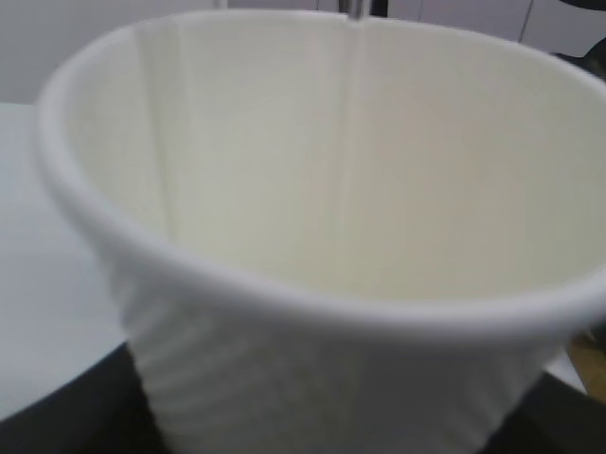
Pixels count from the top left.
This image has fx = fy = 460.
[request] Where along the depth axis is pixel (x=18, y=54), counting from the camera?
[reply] 635 mm
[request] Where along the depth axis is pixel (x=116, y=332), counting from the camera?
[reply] 280 mm
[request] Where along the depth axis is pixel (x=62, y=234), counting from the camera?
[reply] 355 mm
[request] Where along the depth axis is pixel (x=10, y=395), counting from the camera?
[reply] 240 mm
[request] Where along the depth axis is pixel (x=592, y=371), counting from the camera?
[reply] 275 mm
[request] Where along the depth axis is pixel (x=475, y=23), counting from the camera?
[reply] 1006 mm
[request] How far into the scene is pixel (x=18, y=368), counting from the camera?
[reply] 255 mm
